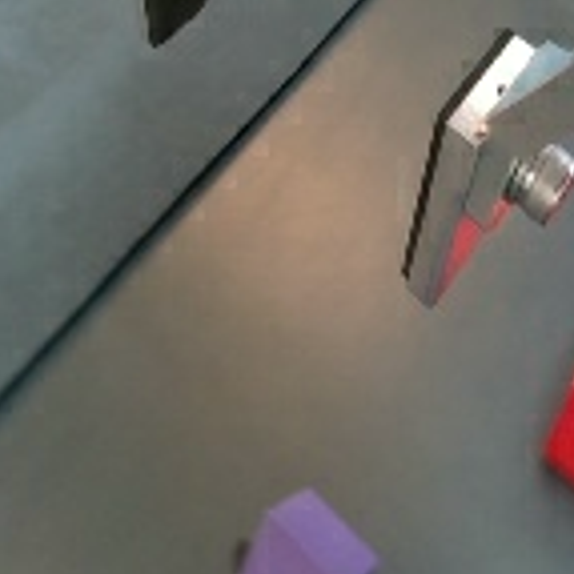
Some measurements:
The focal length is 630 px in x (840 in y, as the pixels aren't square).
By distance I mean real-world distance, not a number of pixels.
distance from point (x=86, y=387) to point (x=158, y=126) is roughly 12.1 centimetres
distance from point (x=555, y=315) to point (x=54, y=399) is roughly 26.1 centimetres
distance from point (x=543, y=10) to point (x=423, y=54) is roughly 9.3 centimetres
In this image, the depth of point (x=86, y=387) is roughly 32.1 centimetres.
